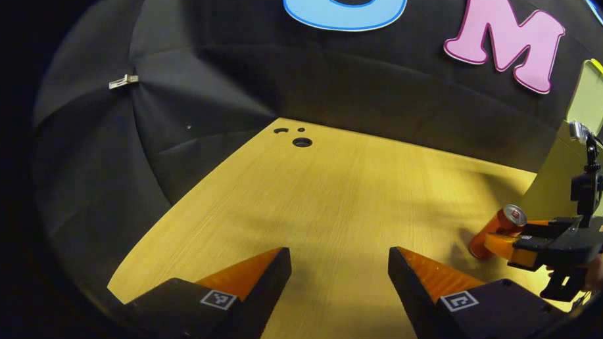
Checking: how far is the surface at x=498, y=198 from my camera right now? Around 0.372 metres.
What's the z-distance of the surface at x=309, y=198 from the camera? Around 0.402 metres.
Which is closer to the camera if you compare the surface at x=395, y=86 and the surface at x=234, y=104? The surface at x=395, y=86.
How do the surface at x=431, y=214 and the surface at x=405, y=142 compare, which is closer to the camera? The surface at x=431, y=214.
